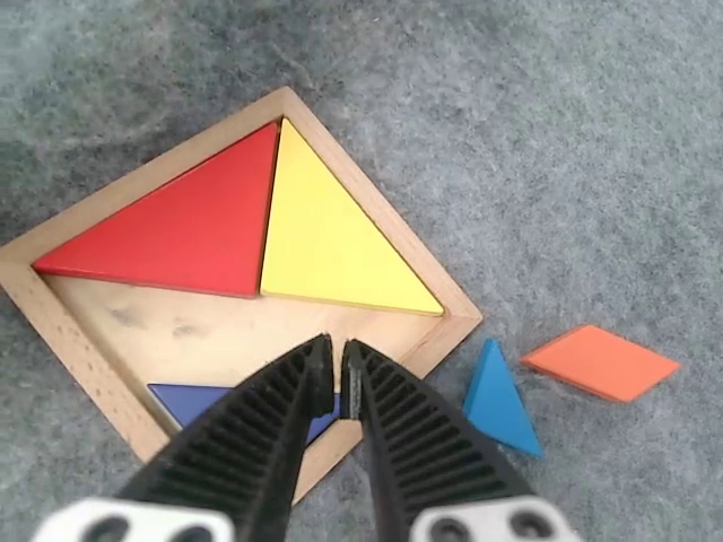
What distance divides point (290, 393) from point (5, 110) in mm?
152

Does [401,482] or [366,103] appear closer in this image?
[401,482]

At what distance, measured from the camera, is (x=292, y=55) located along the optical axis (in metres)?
0.215

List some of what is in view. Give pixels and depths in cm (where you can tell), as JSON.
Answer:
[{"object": "light blue triangle", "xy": [496, 402], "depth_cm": 19.0}, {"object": "dark blue triangle", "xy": [198, 402]}, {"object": "orange parallelogram", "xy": [599, 363], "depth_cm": 20.6}, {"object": "yellow triangle", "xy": [322, 250], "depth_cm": 18.6}, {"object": "red triangle", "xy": [182, 237], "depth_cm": 17.2}, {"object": "square wooden tray", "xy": [59, 326], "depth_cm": 15.7}]

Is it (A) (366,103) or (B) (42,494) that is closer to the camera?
(B) (42,494)

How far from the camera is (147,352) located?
0.168 metres

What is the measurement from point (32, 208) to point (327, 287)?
0.102m

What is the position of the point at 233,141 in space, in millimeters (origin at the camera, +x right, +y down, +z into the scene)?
(-51, -48, 188)

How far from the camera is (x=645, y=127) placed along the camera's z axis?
10.33 inches

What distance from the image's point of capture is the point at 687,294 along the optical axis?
241mm

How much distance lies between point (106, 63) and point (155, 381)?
0.391 ft

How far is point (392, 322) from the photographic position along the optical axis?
0.193 metres

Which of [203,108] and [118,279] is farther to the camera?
[203,108]

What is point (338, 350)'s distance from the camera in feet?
0.608

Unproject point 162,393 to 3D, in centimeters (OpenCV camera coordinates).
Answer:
(-6.6, 3.8, 15.9)

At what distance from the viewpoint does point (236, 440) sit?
0.299ft

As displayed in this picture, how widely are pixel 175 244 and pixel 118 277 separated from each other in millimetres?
20

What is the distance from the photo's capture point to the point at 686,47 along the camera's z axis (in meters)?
0.288
